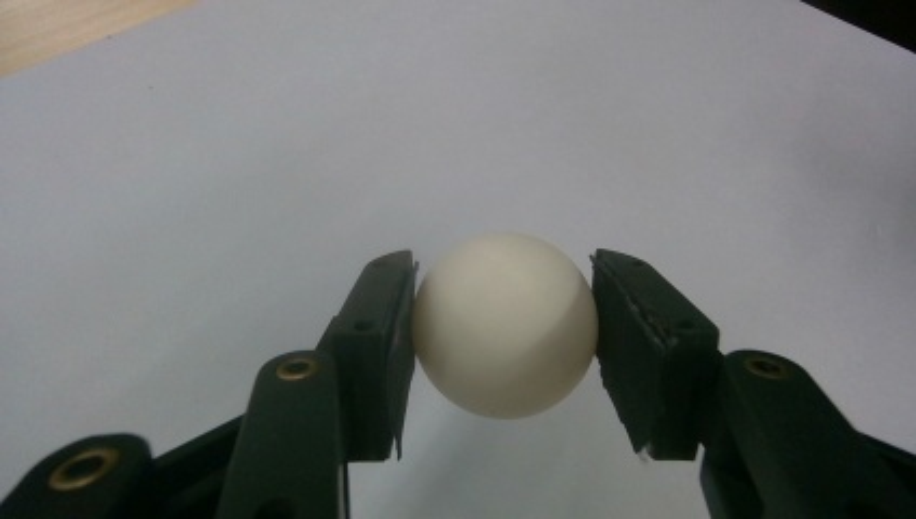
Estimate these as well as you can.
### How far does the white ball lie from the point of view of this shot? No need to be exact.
about 8 centimeters

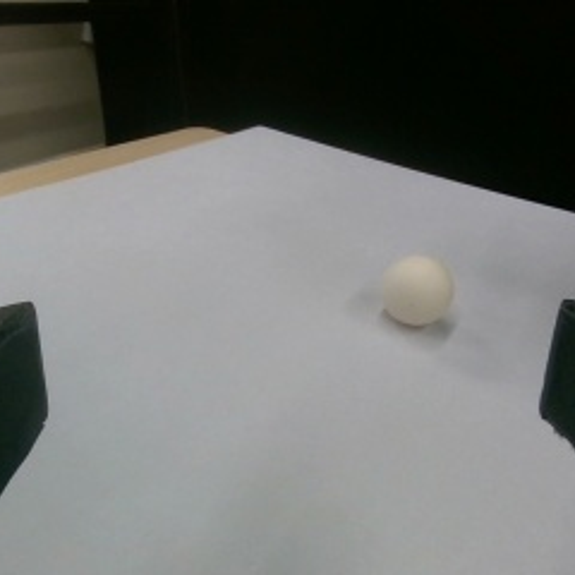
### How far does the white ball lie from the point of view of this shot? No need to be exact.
about 28 centimeters

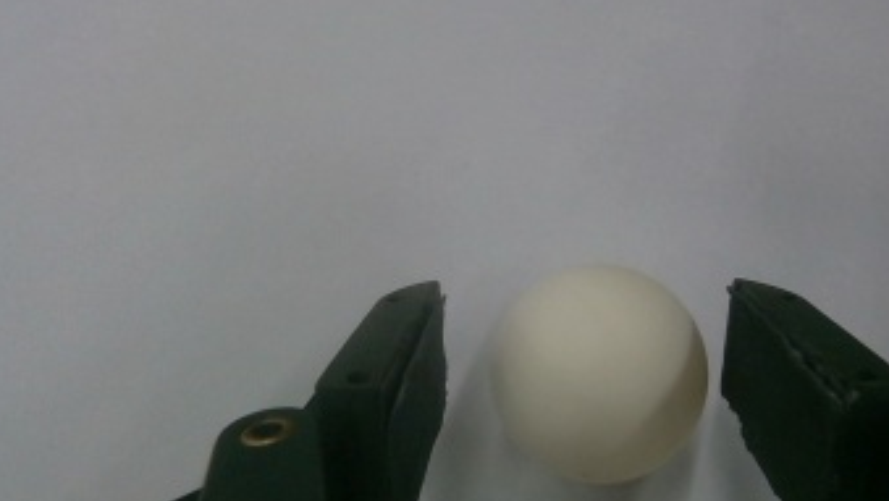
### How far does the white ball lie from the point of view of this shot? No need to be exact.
about 9 centimeters

